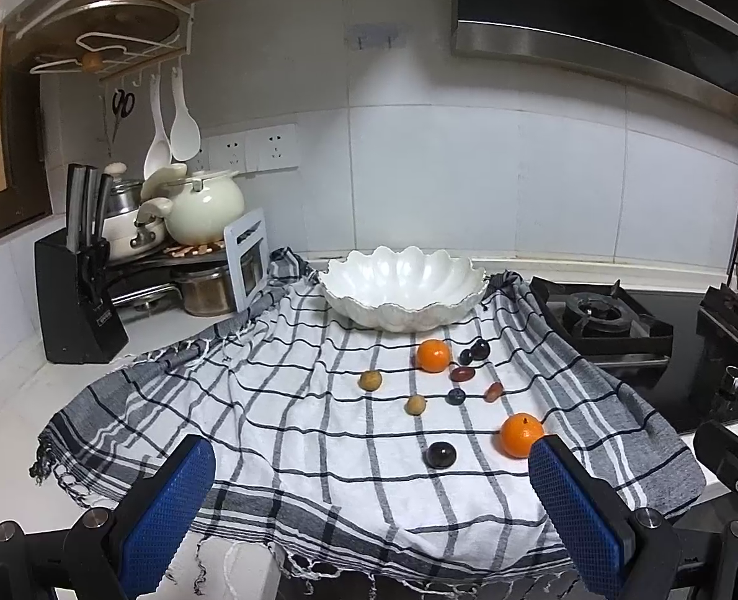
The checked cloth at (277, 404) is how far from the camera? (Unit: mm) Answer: 438 millimeters
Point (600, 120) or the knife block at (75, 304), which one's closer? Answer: The knife block at (75, 304)
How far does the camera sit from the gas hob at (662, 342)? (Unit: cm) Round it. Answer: 44 centimeters
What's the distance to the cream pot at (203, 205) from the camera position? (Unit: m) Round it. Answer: 0.61 meters
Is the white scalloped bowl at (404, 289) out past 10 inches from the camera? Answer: Yes
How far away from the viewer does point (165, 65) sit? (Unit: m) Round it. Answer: 0.55 meters
